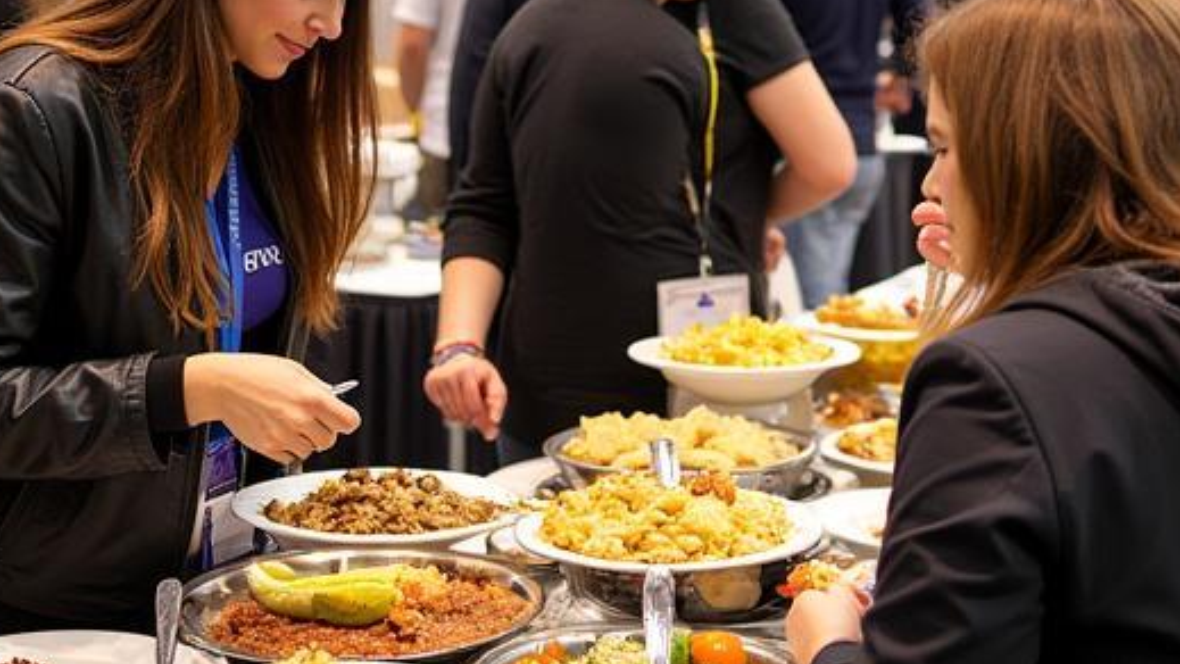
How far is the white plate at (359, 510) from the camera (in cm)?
238.7
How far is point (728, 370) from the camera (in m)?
3.016
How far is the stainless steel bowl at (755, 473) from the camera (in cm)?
273.8
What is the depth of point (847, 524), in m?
2.703
